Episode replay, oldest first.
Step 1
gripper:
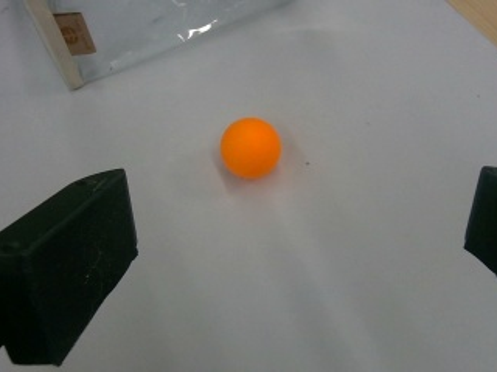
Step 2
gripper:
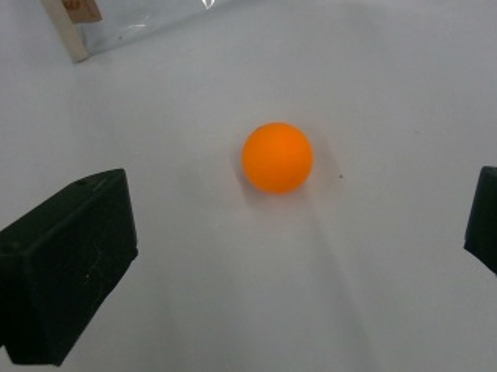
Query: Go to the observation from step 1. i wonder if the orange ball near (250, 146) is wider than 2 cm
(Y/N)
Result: Y
